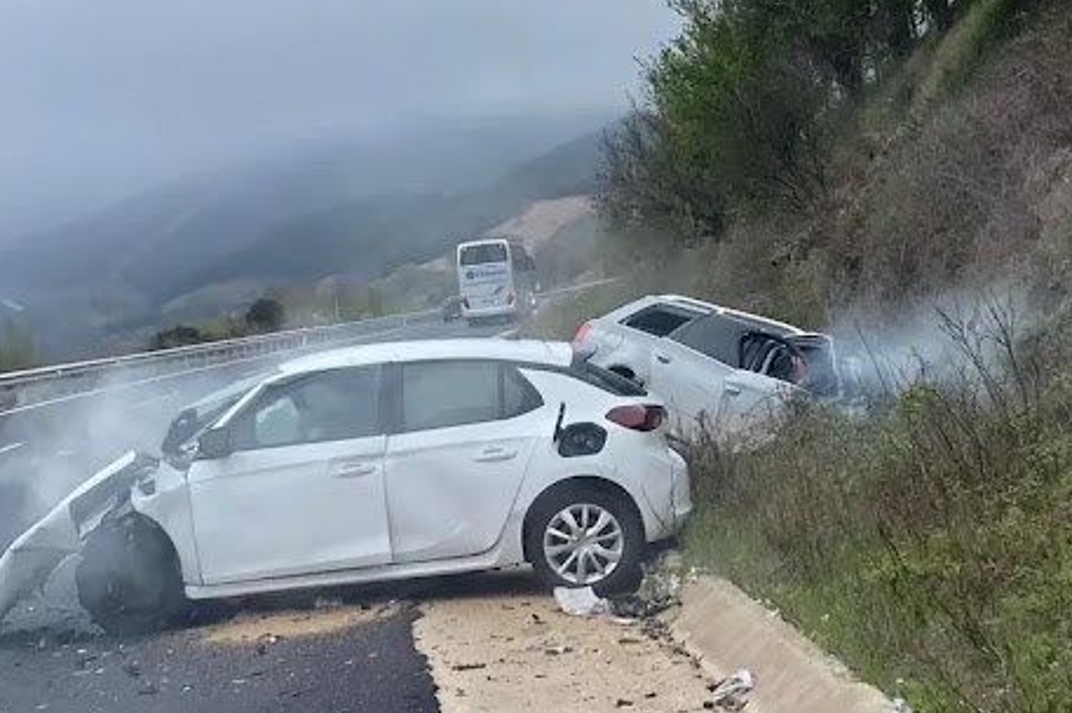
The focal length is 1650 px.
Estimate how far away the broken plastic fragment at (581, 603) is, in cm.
1044.5
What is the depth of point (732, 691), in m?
8.086
